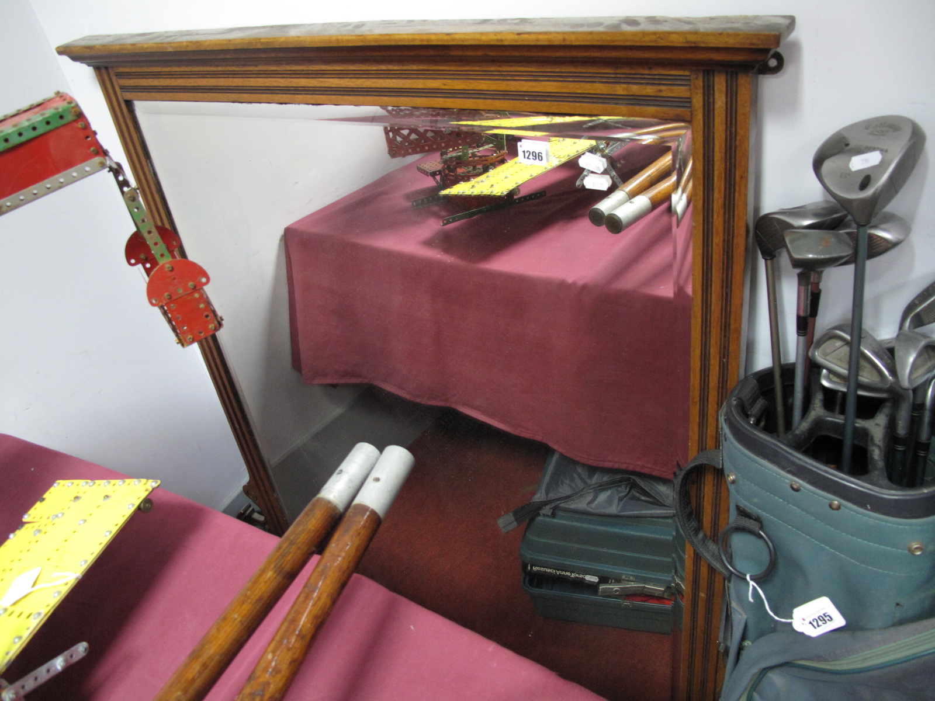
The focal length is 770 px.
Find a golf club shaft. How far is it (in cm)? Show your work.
Position in the image: (854, 348)
Endpoints: (846, 473), (863, 224)
Apparent span = sqrt((863 - 846)^2 + (473 - 224)^2) = 250 px
Real span ≈ 25.0 cm
Distance = focal length * real span / apparent span = 770 * 25.0 / 250 = 77.0 cm
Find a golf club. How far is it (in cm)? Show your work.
Position in the image: (865, 194)
Endpoints: (842, 468), (873, 118)
Apparent span = sqrt((873 - 842)^2 + (468 - 118)^2) = 351 px
Real span ≈ 33.2 cm
Distance = focal length * real span / apparent span = 770 * 33.2 / 351 = 72.8 cm
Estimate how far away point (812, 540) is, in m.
0.839
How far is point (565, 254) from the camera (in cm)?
104.5
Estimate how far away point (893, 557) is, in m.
0.775
